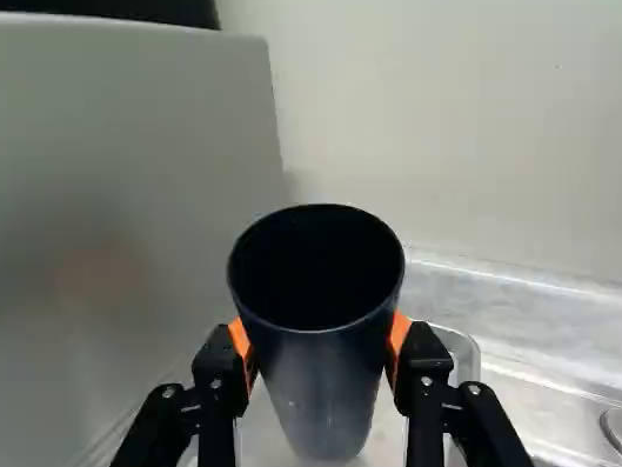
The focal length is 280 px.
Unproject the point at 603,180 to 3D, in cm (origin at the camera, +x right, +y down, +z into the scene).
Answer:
(27.0, -4.9, 25.1)

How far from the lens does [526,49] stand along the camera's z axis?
24.4cm

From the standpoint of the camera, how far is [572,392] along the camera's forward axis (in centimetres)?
26.6

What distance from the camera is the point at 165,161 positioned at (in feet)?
0.647

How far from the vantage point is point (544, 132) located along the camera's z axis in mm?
259

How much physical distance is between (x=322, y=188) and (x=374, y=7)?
19.3 centimetres

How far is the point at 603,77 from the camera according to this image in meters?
0.227

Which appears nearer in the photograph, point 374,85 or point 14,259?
point 14,259

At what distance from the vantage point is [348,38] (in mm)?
305

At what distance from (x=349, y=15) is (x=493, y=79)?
0.151 meters

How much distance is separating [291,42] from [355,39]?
0.249 ft

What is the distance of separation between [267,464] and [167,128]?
0.925 feet

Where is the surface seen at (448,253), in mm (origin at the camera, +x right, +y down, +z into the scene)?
(173, 25, 346)

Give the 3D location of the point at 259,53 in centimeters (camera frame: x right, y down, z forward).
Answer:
(-4.5, -15.8, 26.4)

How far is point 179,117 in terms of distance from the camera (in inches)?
7.97

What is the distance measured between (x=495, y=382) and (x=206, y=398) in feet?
1.027

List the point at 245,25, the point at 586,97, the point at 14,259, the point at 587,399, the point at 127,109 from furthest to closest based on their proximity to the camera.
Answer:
the point at 245,25, the point at 587,399, the point at 586,97, the point at 127,109, the point at 14,259

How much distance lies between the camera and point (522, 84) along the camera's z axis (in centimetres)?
25.4

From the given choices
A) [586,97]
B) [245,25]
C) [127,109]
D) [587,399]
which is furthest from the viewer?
[245,25]

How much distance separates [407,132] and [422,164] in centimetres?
3.8

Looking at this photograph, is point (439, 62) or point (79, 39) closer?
point (79, 39)

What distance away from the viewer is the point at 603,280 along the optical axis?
278 mm
